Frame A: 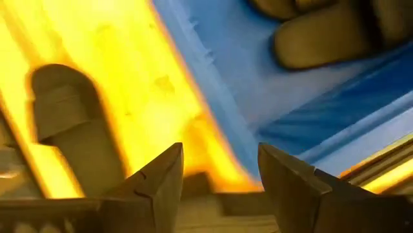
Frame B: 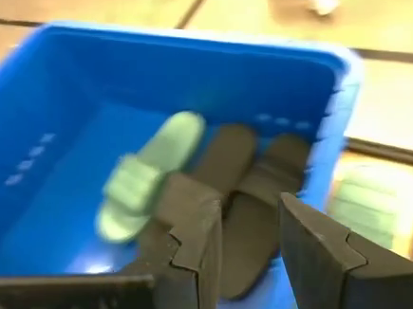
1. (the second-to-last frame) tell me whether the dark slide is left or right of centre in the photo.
Left.
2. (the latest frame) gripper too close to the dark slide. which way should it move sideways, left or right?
Left.
